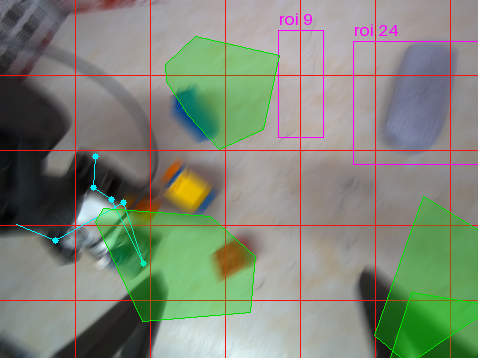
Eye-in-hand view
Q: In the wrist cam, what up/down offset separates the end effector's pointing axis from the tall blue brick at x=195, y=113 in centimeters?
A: up 2.8 cm
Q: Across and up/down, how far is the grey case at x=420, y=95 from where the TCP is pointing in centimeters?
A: right 20.0 cm, up 5.5 cm
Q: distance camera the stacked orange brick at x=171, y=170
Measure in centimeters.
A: 32.1 cm
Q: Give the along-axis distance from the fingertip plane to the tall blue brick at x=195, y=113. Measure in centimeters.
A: 23.9 cm
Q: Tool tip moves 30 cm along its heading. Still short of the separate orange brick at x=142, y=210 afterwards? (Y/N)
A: N
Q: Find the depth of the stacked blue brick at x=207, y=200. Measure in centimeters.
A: 28.6 cm
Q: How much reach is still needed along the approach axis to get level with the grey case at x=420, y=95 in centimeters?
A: 21.0 cm
